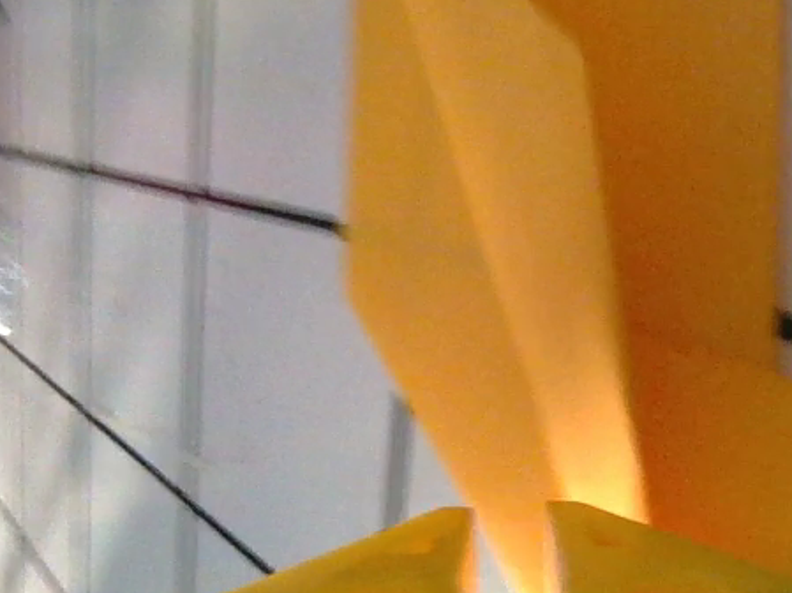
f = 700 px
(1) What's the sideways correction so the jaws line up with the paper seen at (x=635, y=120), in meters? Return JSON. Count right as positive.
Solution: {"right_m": 0.020}
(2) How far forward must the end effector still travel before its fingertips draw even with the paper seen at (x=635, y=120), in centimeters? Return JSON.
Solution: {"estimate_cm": 4.2}
